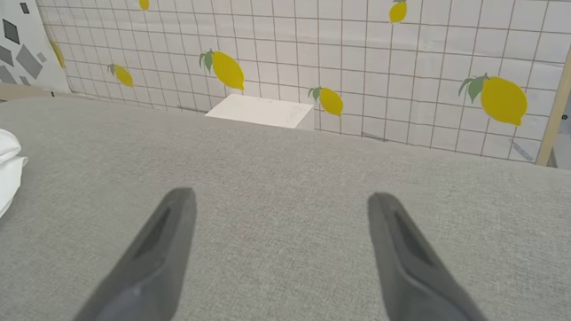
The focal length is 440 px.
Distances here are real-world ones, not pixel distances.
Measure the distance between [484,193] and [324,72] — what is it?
608 mm

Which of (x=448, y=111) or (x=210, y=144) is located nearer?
(x=210, y=144)

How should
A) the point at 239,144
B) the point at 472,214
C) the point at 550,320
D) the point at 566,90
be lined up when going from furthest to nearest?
the point at 566,90
the point at 239,144
the point at 472,214
the point at 550,320

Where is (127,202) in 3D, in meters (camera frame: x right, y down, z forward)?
(-0.124, 0.034, 0.342)

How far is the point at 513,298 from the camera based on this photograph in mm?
245

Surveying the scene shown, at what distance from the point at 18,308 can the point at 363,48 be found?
2.383 ft

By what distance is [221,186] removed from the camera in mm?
351

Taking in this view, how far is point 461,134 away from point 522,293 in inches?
25.46

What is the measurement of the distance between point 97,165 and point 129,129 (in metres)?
0.073

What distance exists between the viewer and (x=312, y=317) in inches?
9.45

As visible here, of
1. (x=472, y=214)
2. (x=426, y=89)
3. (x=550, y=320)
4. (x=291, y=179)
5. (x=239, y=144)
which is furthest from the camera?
(x=426, y=89)

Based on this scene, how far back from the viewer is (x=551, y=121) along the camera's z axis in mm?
767

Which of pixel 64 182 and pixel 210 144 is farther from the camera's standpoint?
pixel 210 144

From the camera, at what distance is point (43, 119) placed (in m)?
0.505

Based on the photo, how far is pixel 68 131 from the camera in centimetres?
46.4

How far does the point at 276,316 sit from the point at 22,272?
0.574 feet

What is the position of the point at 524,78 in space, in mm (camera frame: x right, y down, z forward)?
(402, -138, 748)

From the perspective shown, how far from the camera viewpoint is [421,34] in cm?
78.3

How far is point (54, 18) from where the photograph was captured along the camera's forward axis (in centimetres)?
113.2

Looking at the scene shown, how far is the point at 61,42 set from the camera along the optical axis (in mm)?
1168

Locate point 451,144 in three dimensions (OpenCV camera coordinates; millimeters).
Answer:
(322, -31, 858)

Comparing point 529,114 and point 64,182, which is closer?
point 64,182

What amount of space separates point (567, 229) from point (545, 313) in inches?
3.22
